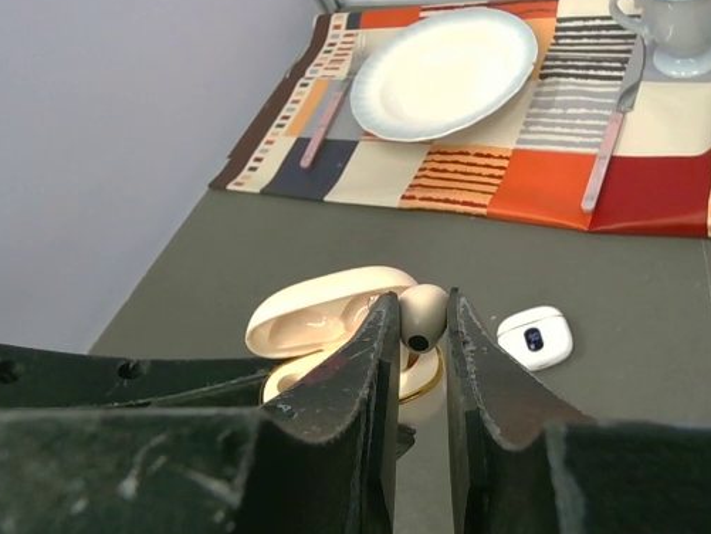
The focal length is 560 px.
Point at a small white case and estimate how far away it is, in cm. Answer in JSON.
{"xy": [534, 335], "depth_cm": 40.6}
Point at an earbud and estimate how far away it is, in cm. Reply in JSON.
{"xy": [423, 303], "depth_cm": 14.4}
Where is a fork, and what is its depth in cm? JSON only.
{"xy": [310, 154], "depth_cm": 63.9}
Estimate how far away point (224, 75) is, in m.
0.712
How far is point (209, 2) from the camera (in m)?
0.680
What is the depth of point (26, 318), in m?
0.552
